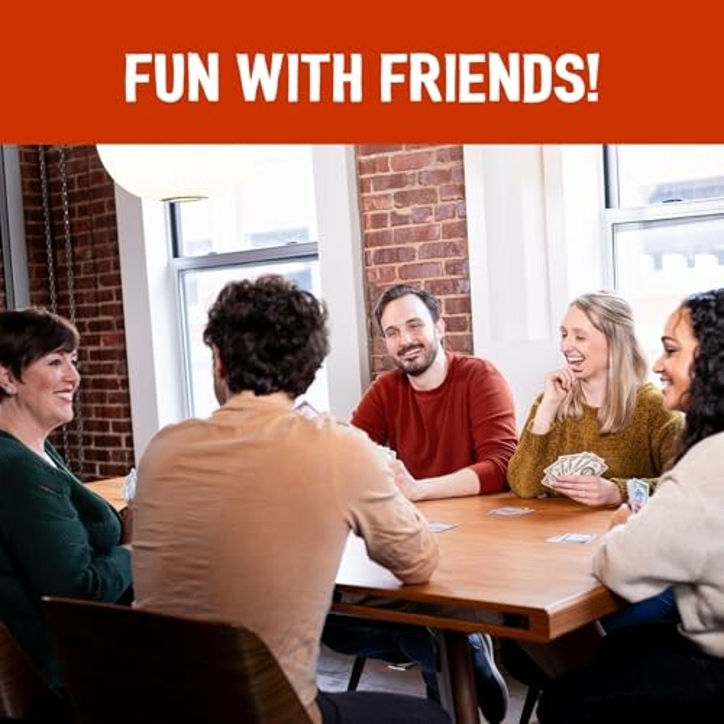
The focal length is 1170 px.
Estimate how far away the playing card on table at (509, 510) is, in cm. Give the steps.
Opposite edges: (490, 510), (533, 510)
True size ≈ 11.3 cm
Size in the image = 533 - 490 = 43 px
Distance from the camera = focal length · true size / size in the image = 1170 · 11.3 / 43 = 307.5 cm
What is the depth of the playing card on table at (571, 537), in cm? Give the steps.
Opposite edges: (549, 537), (593, 539)
True size ≈ 10.2 cm
Size in the image = √((593 - 549)² + (539 - 537)²) = 44 px
Distance from the camera = focal length · true size / size in the image = 1170 · 10.2 / 44 = 271.2 cm
